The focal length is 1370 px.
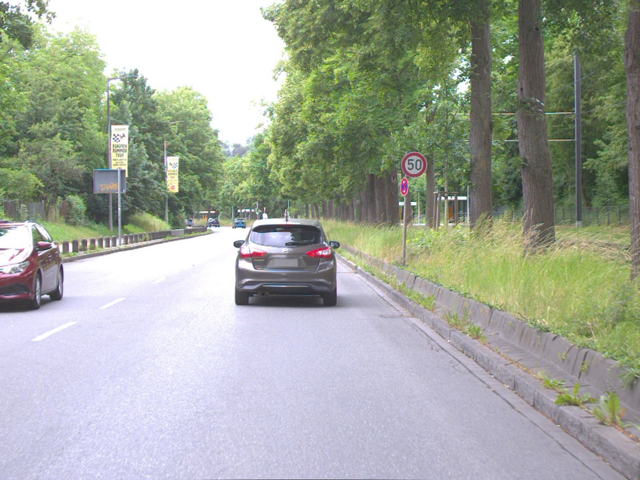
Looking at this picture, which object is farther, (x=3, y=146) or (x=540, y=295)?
(x=3, y=146)

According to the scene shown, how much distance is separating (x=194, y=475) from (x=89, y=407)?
296 cm

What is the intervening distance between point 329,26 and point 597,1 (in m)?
13.4

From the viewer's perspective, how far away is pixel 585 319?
42.2 ft

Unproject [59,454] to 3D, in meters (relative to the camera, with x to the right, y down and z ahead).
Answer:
(-1.69, 1.38, 8.88)

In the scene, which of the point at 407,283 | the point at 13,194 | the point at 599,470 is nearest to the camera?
the point at 599,470

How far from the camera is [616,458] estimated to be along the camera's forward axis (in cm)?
856

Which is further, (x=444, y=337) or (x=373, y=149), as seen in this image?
(x=373, y=149)

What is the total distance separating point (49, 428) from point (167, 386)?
8.27ft

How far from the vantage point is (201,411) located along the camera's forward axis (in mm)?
10736

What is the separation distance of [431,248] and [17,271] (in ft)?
42.8

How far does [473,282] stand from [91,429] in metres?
14.0

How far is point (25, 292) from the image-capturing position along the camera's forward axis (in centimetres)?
2237

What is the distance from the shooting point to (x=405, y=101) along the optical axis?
52.9 meters

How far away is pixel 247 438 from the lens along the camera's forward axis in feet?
31.3

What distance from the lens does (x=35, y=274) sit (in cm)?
2245

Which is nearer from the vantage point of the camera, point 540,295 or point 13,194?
point 540,295

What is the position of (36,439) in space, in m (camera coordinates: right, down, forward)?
(-1.96, 1.36, 9.44)

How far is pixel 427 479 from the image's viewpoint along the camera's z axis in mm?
8153

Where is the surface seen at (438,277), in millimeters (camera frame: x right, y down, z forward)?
(2163, 685, 25085)

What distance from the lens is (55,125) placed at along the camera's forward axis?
7926 cm

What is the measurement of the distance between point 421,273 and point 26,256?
8864 millimetres

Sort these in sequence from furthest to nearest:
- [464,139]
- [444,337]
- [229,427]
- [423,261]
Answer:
1. [464,139]
2. [423,261]
3. [444,337]
4. [229,427]
